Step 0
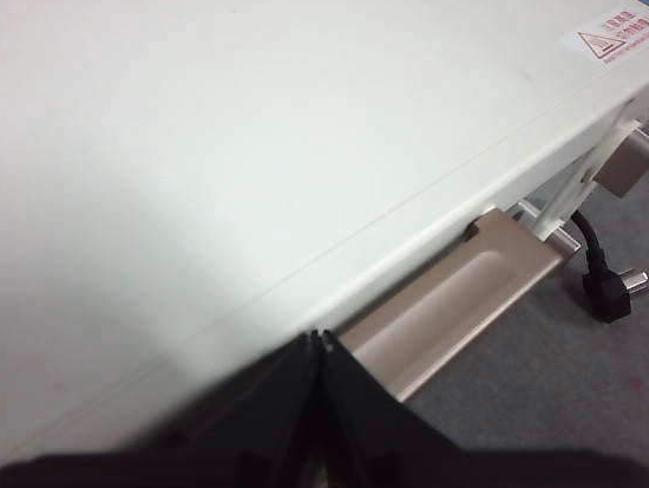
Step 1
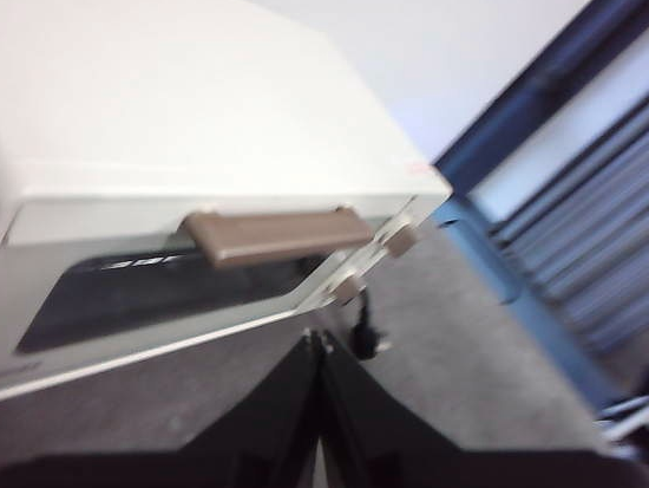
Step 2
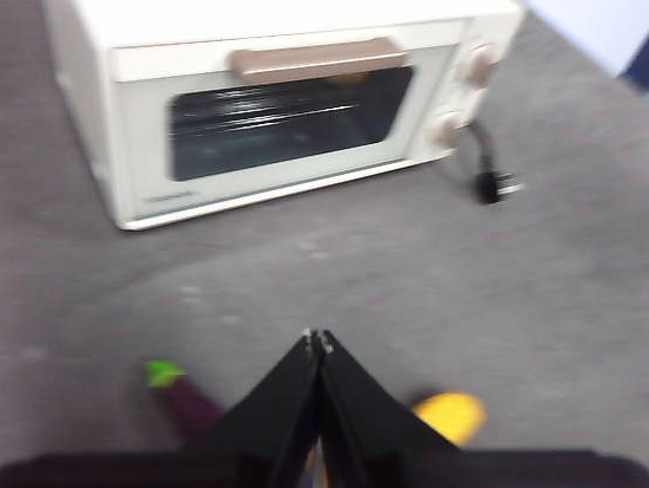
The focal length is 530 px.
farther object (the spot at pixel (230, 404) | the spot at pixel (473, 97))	The spot at pixel (473, 97)
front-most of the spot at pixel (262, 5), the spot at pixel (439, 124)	The spot at pixel (262, 5)
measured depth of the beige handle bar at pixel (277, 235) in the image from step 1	11.0 in
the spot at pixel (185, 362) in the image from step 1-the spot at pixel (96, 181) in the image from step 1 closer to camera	The spot at pixel (96, 181) in the image from step 1
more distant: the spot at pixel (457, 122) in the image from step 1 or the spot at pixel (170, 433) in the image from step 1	The spot at pixel (457, 122) in the image from step 1
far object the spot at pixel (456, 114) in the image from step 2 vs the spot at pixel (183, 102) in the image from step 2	The spot at pixel (456, 114) in the image from step 2
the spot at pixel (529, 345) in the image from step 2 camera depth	19.7 in
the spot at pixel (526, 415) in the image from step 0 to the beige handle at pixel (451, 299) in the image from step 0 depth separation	7.3 in
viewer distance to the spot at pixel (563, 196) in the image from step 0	10.7 in
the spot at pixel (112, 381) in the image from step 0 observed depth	4.8 in
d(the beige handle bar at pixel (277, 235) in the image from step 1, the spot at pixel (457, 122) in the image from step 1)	49.9 in
